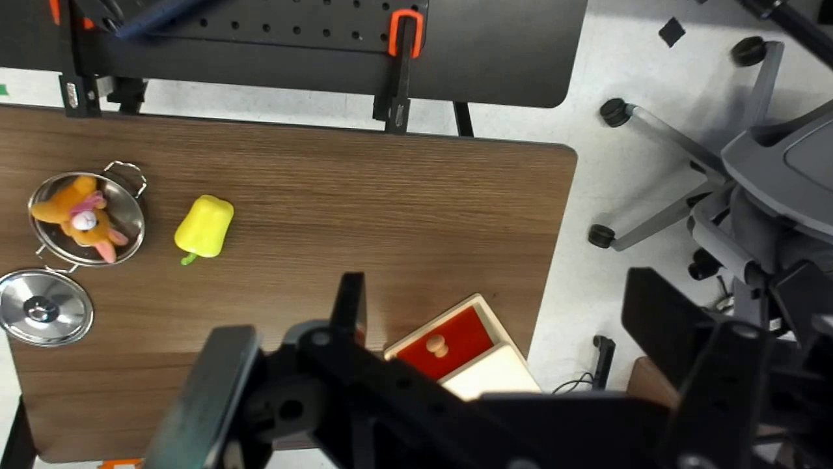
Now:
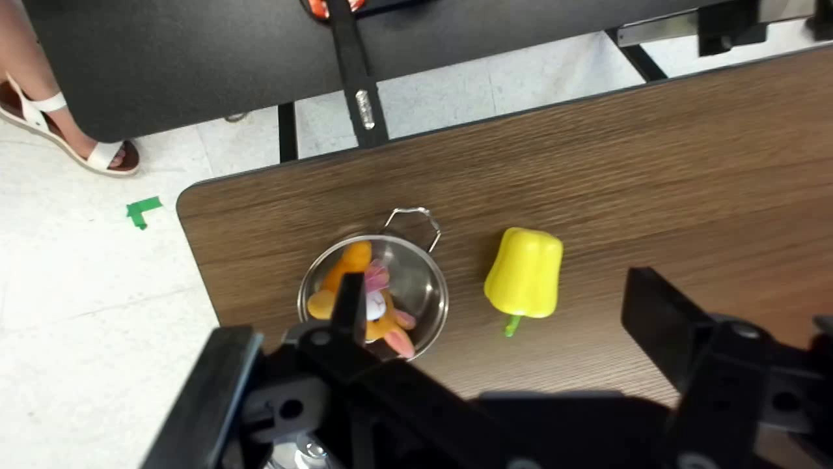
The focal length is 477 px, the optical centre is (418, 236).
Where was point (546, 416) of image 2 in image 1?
on the gripper
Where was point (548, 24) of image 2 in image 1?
[236, 73]
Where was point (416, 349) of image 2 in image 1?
[117, 258]
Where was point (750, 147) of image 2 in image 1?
[379, 185]
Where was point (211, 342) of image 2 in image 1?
on the gripper
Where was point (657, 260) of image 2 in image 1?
[312, 242]
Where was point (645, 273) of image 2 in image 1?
on the gripper
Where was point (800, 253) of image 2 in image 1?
[409, 261]
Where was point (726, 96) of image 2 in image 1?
[364, 149]
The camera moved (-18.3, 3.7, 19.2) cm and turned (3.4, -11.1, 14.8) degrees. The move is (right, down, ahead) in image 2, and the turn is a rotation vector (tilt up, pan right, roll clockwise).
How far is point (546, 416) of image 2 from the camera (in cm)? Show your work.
Match in image 1: it moves with the camera, so can't triangulate
Estimated depth ~ 9.0 cm
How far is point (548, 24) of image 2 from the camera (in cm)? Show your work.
Match in image 1: (236, 73)
Lens distortion: small
Corrected for the turn = (236, 73) rotated by (-3.4, 11.1, -14.8) degrees = (308, 149)
Disparity in x = 308 - 548 = -240 px
Pixels from centre = 308 - 418 = -110 px
Depth = (focal length * move right - pixels from centre * move ahead) / disparity = (477 * (-18.3) - (-110) * 19.2) / (-240) = (-8729.1 - (-2112)) / (-240) = -6617.1 / (-240) = 27.6 cm
